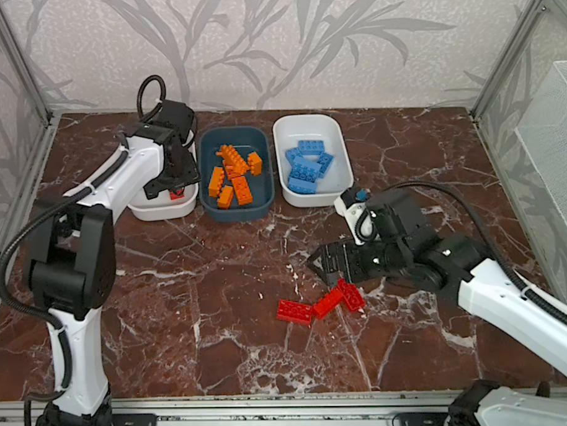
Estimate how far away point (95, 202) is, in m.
0.55
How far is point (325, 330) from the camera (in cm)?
86.6
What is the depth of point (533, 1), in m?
1.00
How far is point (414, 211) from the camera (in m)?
0.62
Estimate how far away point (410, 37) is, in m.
1.11
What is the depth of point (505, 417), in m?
0.59
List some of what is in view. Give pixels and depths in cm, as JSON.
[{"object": "orange lego brick", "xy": [224, 202], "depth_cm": 102.5}, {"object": "blue lego brick", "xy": [324, 159], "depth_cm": 109.1}, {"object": "orange lego brick", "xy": [243, 191], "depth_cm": 104.4}, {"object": "small orange lego brick", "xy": [254, 163], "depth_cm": 107.0}, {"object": "red lego brick tilted", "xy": [324, 307], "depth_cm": 87.4}, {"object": "blue lego brick", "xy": [293, 155], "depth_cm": 110.9}]
